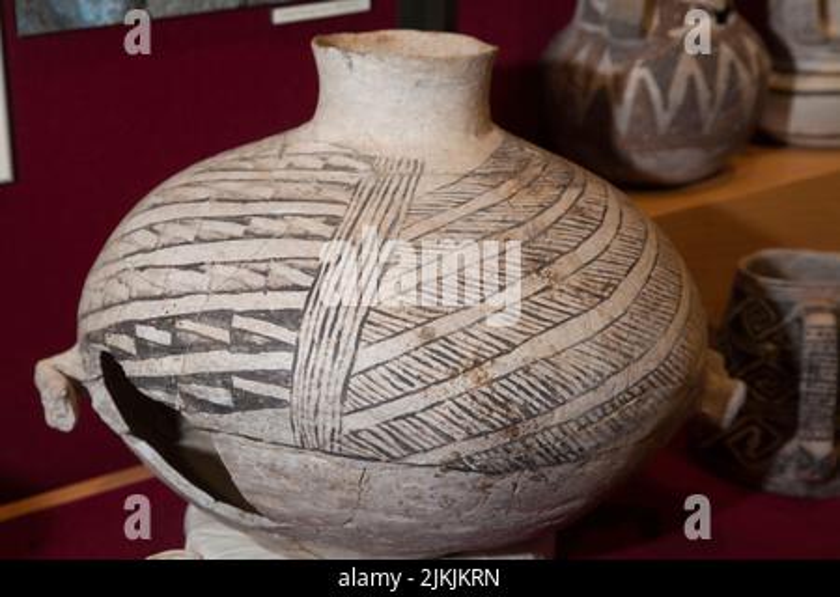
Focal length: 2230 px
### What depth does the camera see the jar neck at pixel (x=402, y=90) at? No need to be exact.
4 feet, roughly.

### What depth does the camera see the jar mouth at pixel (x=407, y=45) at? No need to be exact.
4 feet, roughly.

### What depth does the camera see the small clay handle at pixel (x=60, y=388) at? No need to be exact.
4 feet, roughly.

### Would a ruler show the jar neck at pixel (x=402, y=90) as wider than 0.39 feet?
No.

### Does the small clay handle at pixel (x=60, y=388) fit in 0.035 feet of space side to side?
No.

